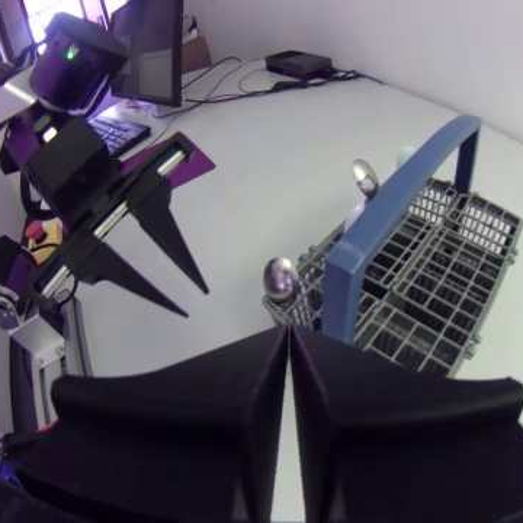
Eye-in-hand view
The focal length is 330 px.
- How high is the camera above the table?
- approx. 322 millimeters
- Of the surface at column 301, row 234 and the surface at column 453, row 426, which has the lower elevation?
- the surface at column 301, row 234
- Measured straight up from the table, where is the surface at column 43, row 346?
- approx. 53 millimeters
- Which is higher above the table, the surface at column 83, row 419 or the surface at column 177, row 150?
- the surface at column 83, row 419
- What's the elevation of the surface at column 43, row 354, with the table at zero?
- approx. 45 millimeters
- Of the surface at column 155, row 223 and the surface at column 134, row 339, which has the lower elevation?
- the surface at column 134, row 339
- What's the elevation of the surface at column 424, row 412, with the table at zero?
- approx. 279 millimeters
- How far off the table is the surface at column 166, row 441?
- approx. 281 millimeters
